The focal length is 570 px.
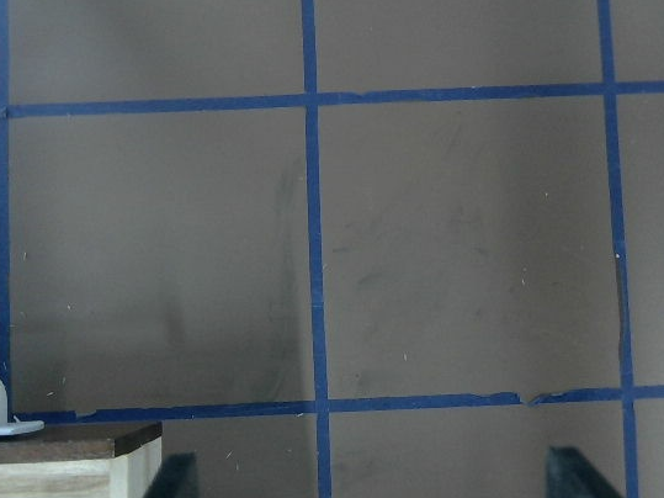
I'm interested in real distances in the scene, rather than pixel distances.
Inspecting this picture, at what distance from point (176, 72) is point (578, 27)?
31.9 centimetres

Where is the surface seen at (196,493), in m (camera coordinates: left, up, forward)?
(0.035, -0.062, 0.144)

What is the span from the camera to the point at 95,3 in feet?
1.471

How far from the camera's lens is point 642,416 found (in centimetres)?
44.5

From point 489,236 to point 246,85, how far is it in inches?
8.79

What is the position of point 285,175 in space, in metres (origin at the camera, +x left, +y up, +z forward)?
(0.037, 0.057, 0.447)

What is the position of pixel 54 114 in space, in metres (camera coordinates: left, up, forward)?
(0.217, 0.105, 0.444)

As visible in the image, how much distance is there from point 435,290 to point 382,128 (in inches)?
5.23

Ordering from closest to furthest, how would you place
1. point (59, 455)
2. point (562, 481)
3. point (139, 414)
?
point (562, 481) → point (59, 455) → point (139, 414)

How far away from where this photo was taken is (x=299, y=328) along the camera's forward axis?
44.2 centimetres

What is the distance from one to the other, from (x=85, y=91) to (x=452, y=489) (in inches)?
16.55

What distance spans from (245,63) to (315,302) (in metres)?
0.195

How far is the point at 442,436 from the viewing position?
0.441m

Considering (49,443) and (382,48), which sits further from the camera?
(382,48)

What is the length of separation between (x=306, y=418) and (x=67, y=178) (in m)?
0.263

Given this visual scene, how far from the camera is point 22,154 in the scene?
44.2cm

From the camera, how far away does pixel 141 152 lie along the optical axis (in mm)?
445

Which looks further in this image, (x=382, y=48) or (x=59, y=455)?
(x=382, y=48)

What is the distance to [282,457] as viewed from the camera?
1.434 feet

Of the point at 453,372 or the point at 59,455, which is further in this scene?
the point at 453,372

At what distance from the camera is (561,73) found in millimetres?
455

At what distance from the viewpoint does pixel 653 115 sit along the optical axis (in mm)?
455

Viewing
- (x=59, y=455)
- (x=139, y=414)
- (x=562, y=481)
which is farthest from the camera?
(x=139, y=414)
